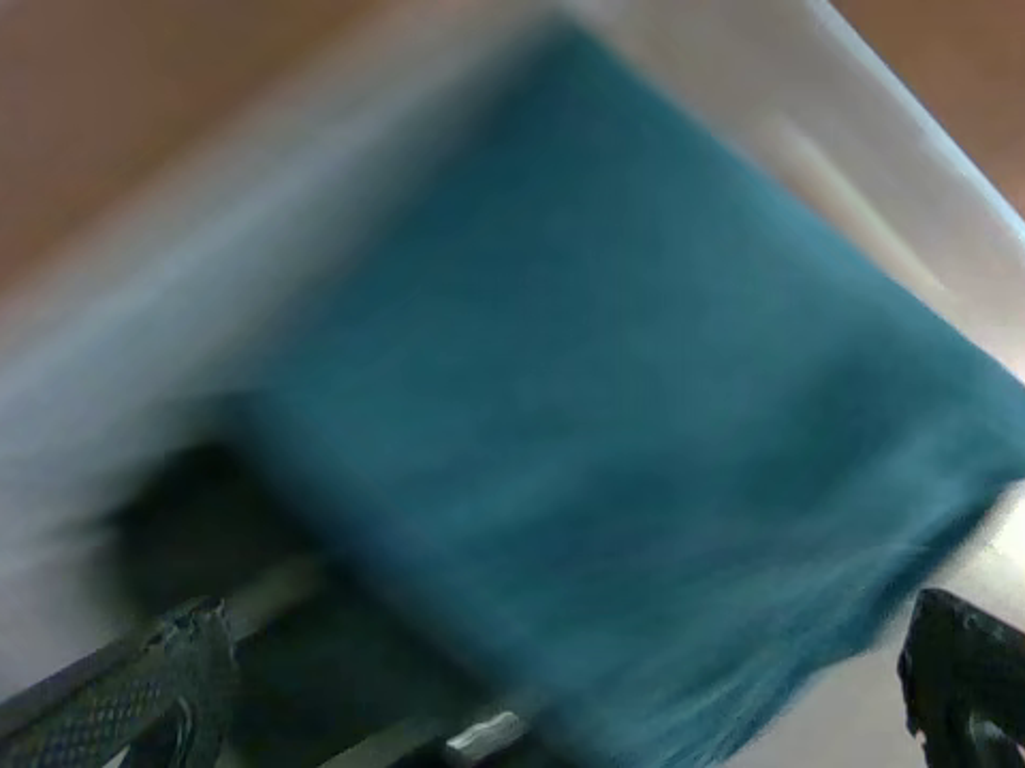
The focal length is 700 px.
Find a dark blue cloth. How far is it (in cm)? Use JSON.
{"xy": [648, 444], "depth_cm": 22.7}
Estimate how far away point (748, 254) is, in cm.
22.9
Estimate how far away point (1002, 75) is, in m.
0.397
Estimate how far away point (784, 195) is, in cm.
23.7
